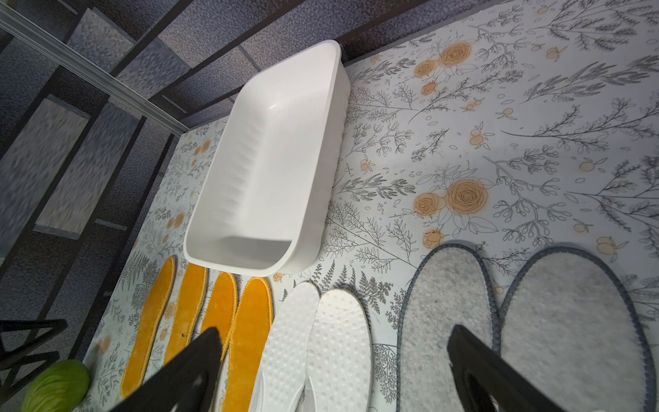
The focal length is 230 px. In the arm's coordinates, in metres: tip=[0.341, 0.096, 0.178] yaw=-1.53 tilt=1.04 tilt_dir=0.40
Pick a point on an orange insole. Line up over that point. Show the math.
Orange insole: pixel (252, 322)
Where the gripper would land: (418, 339)
Offset right in the image ≈ -0.226 m
Offset up in the image ≈ 0.015 m
Image right, in the arm's axes = (cos(yaw), sin(yaw)) = (cos(-1.53), sin(-1.53)) = (0.041, -0.999)
Image up, in the arm's axes = (-sin(yaw), cos(yaw)) = (0.999, 0.041)
Move = offset right * image right + offset up * image up = -0.226 * (0.041, -0.999) + 0.015 * (0.999, 0.041) = (0.006, 0.226) m
Target = tip + move = (0.341, 0.096) + (0.006, 0.226) = (0.347, 0.322) m
Distance to move = sqrt(0.006^2 + 0.226^2) = 0.226 m
Lined up before moving (within 0.02 m)? 0.226 >= 0.02, so no
